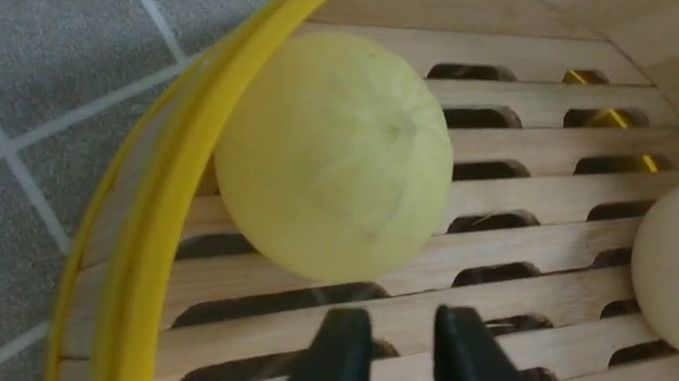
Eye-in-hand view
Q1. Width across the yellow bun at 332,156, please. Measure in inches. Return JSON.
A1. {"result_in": 1.9}

